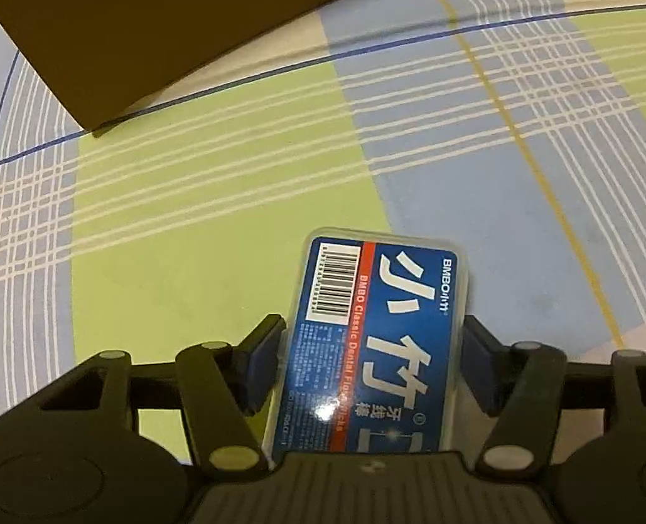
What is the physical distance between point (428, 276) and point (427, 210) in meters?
0.055

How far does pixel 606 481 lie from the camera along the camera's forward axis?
0.166 feet

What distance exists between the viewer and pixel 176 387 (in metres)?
0.096

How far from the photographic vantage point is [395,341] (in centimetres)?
13.4

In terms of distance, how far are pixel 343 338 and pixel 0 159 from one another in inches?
9.33

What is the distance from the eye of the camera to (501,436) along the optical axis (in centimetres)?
6.7

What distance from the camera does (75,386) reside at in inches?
3.37

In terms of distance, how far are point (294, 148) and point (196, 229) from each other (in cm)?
5.6

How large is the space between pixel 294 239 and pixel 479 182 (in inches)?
3.21

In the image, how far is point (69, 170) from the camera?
0.220 m

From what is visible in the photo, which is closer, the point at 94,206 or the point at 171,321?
the point at 171,321

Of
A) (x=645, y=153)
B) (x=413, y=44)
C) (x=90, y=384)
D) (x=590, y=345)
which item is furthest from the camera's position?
(x=413, y=44)

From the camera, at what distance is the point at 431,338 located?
0.133 metres

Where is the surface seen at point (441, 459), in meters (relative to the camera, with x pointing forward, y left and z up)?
(0.063, -0.017, -0.029)

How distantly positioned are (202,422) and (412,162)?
15.2 cm

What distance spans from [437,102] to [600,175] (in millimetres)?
84

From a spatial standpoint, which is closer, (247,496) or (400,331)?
(247,496)

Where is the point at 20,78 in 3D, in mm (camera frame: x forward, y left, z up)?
(252, 210, 116)

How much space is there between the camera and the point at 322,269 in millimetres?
145

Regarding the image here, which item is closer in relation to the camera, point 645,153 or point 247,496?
point 247,496

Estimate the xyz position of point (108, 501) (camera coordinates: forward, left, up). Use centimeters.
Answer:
(5.2, 2.9, -3.3)

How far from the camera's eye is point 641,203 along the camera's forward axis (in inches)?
6.83

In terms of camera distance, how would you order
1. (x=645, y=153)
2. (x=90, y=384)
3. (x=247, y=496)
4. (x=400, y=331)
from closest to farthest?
(x=247, y=496) → (x=90, y=384) → (x=400, y=331) → (x=645, y=153)
